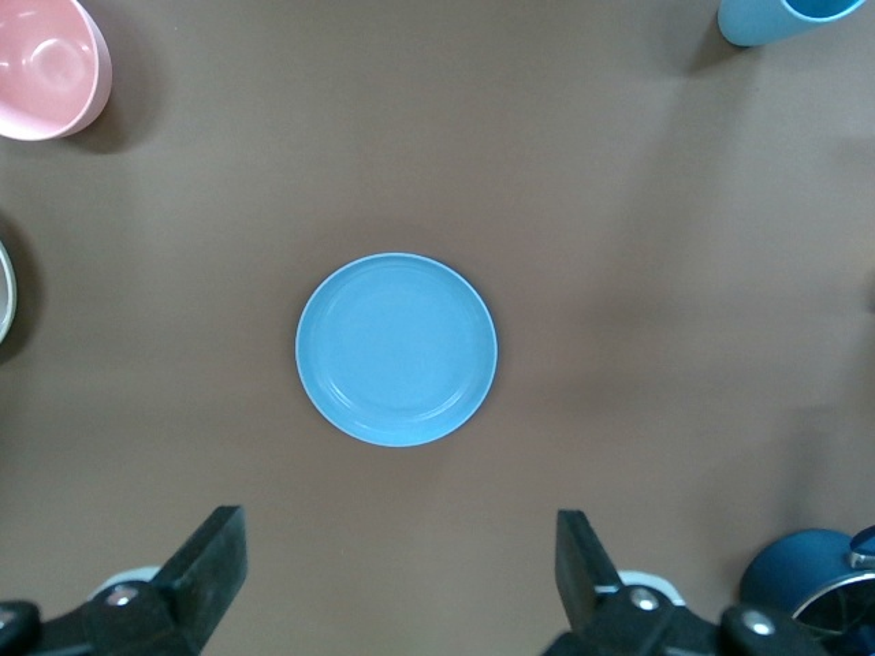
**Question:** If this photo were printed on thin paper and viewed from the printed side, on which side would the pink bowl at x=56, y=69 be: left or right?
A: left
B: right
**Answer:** A

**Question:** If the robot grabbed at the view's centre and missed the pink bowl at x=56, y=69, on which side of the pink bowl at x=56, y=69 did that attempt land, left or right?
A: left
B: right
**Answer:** B

